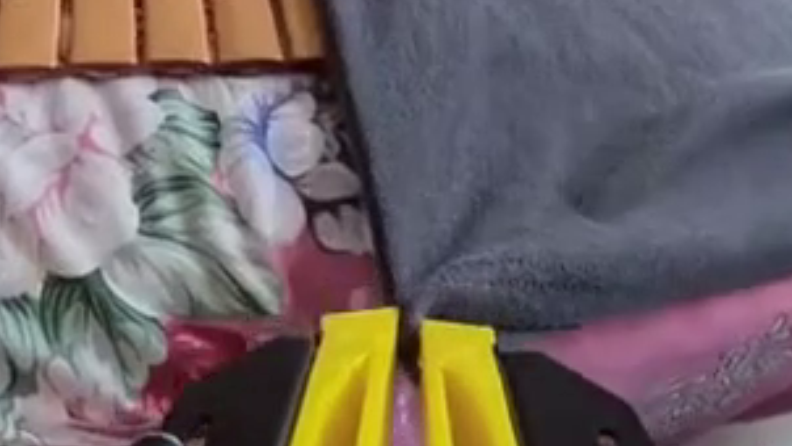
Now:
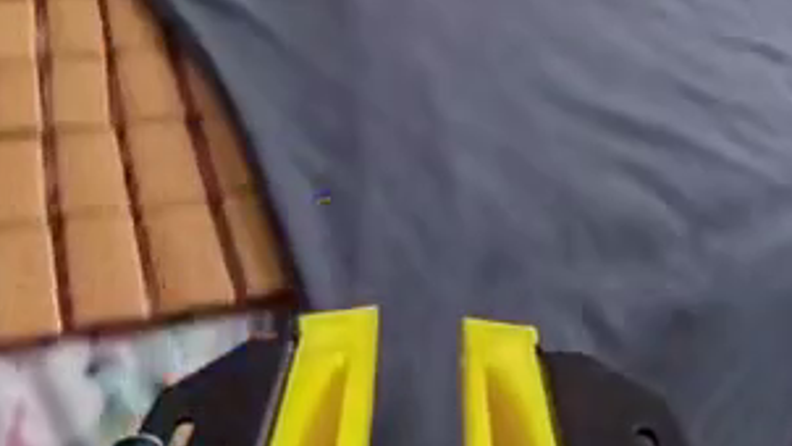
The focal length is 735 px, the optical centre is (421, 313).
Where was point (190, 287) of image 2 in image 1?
[246, 45]
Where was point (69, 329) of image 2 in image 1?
[141, 63]
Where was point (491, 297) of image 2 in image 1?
[496, 91]
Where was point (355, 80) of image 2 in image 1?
out of view
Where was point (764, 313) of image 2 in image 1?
[732, 154]
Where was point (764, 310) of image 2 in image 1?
[733, 152]
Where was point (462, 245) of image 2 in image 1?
[477, 49]
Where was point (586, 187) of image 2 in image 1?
[588, 28]
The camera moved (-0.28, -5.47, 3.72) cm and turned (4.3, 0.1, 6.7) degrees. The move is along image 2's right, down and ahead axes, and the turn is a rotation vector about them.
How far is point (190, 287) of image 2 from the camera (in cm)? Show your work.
In image 1: (246, 45)
Lens distortion: too large to triangulate
Estimated depth ≈ 19.1 cm
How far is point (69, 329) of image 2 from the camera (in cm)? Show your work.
In image 1: (141, 63)
Lens distortion: too large to triangulate
Estimated depth ≈ 17.6 cm
